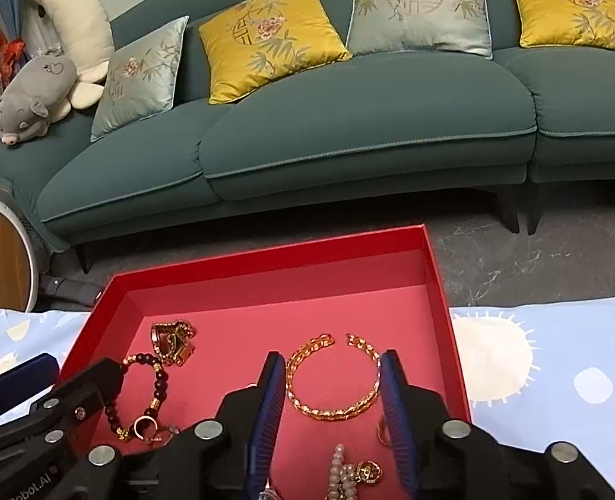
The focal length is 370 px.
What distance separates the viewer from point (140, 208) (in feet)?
2.806

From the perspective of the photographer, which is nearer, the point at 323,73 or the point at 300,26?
the point at 323,73

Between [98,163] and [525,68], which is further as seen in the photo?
[98,163]

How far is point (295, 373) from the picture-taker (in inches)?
8.30

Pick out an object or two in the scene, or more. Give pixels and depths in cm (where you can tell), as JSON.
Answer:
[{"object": "red tray", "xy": [272, 256], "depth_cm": 23.6}, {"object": "bangle", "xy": [336, 385]}]

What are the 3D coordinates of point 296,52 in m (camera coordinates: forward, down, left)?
(0.913, -0.549, 0.037)

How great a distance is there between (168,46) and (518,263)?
1.247m

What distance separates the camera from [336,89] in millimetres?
739

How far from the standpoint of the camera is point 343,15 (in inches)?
37.74

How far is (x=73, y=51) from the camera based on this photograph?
1253 mm

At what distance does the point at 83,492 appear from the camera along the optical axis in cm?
5.4

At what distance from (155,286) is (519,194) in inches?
32.37

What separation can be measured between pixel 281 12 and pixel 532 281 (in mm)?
994

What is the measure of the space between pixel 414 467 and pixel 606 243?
92.2 centimetres

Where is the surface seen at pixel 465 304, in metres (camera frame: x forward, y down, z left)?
(0.682, 0.108, -0.316)

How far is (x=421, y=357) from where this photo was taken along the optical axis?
194 mm

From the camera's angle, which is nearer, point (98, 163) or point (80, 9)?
point (98, 163)

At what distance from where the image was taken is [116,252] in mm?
1276
